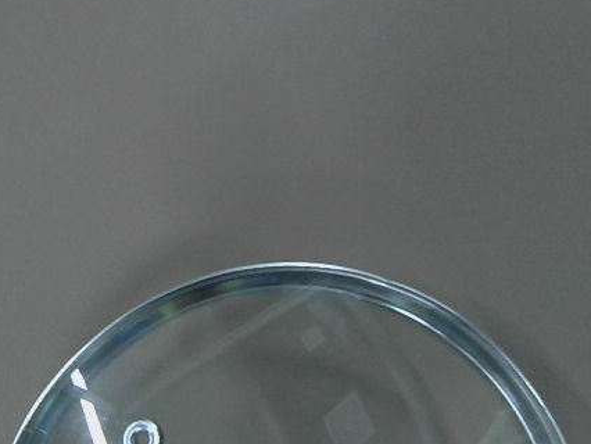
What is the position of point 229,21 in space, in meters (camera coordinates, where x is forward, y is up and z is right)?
(0.228, 0.070, -0.023)

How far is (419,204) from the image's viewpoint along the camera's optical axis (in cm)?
22.9

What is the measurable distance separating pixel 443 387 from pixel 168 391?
0.302 ft

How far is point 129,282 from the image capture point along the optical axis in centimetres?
21.2

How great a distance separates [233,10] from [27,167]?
90 millimetres

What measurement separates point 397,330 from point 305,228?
0.153 ft

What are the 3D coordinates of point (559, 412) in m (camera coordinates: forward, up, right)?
(0.225, -0.066, 0.091)

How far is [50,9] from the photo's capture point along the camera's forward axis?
22.0 centimetres

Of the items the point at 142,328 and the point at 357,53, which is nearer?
the point at 142,328

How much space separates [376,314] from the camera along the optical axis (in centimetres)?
21.9

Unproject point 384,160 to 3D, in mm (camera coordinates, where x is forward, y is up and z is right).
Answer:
(229, 22, 31)

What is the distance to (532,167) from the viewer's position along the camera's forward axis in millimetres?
236

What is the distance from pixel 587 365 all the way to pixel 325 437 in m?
0.10

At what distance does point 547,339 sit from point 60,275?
0.551 ft

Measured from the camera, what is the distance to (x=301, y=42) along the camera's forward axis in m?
0.23

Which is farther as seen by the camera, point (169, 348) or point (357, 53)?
point (357, 53)

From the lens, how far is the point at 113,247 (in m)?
0.21

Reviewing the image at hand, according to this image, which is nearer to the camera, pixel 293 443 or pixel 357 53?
pixel 293 443

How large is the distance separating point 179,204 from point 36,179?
0.05 metres

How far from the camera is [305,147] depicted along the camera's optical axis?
0.23 metres

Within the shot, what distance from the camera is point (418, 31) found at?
0.778 ft
